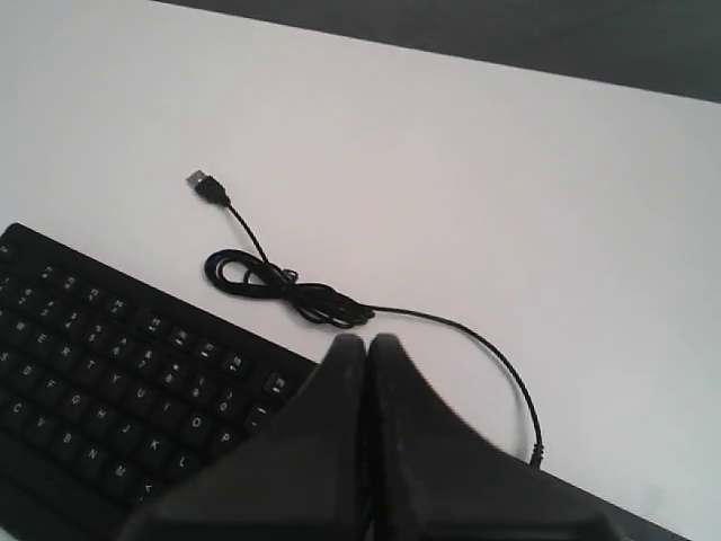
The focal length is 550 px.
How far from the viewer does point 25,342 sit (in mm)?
333

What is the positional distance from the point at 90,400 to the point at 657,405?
31.0 centimetres

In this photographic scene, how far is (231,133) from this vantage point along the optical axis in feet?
1.373

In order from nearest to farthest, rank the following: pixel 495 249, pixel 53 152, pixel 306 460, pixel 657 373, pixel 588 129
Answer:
1. pixel 306 460
2. pixel 657 373
3. pixel 495 249
4. pixel 588 129
5. pixel 53 152

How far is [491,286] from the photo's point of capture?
0.344 meters

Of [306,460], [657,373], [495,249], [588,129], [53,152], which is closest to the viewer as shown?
[306,460]

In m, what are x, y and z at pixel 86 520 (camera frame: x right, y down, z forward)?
(-0.139, 0.139, 0.285)

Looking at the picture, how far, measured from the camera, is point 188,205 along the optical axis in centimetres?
39.2

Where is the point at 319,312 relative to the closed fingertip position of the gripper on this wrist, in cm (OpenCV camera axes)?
(-2.6, 0.6, 21.6)

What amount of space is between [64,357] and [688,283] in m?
0.369

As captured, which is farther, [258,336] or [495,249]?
[495,249]

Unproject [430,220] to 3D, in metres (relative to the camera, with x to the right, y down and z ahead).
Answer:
(0.047, -0.018, 0.370)

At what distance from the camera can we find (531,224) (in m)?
0.361

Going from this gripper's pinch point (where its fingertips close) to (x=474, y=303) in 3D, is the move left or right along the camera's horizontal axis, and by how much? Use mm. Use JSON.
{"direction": "right", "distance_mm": 69}

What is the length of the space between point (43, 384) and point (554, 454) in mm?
285

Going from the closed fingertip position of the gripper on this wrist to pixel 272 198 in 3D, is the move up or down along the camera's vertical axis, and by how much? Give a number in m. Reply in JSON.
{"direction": "up", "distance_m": 0.067}

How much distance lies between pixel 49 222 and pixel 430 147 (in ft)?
0.906

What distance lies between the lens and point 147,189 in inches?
15.80

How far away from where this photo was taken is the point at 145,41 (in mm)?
473

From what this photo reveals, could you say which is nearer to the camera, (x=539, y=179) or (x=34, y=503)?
(x=34, y=503)

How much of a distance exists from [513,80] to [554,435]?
0.839 ft

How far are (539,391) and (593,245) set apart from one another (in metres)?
0.102

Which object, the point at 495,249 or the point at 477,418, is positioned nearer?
the point at 477,418

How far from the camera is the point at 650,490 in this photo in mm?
285

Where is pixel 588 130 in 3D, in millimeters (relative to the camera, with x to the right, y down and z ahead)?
(160, -82, 392)

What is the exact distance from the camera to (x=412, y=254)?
1.178 ft

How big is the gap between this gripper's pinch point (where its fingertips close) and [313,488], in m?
0.062
